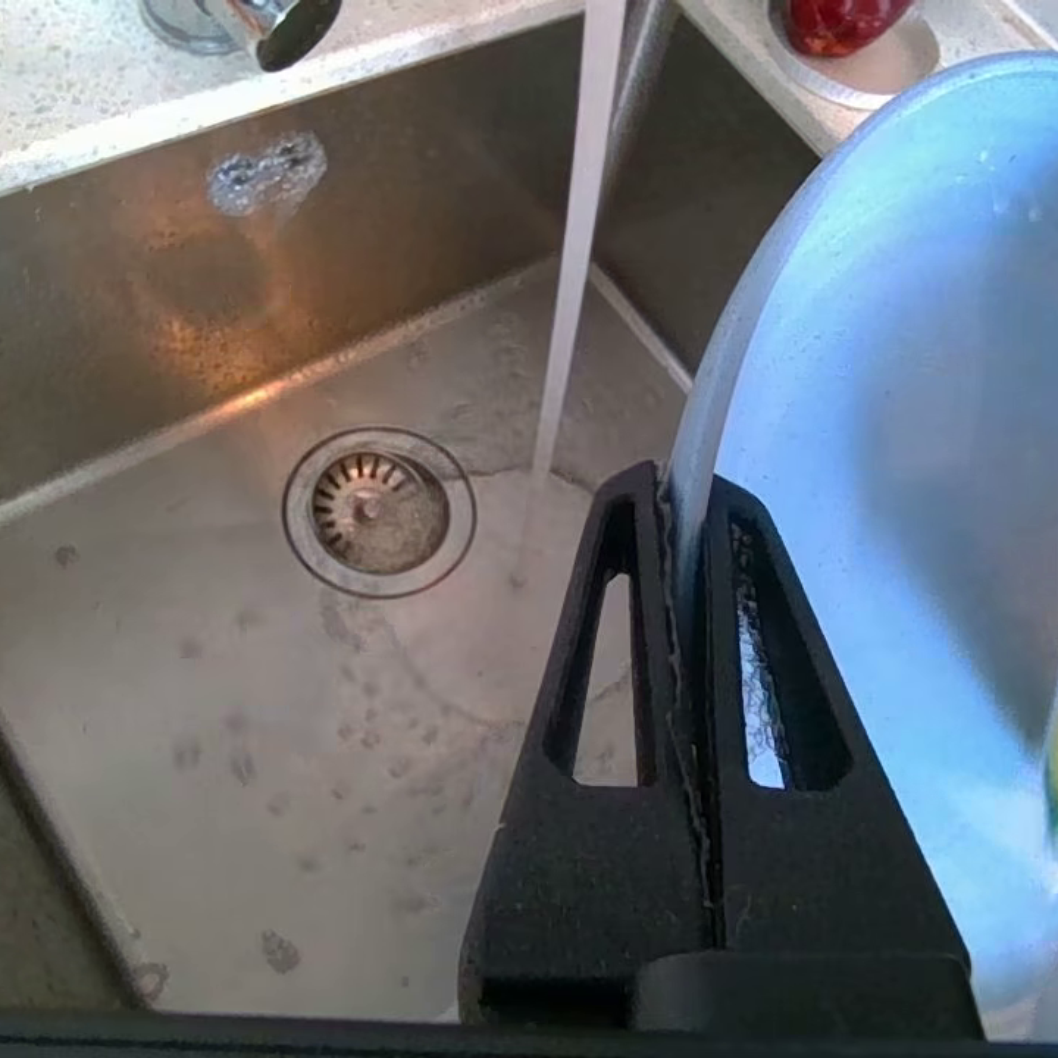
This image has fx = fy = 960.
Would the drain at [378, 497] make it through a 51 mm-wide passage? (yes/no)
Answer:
No
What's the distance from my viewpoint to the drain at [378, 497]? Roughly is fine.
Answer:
560 mm
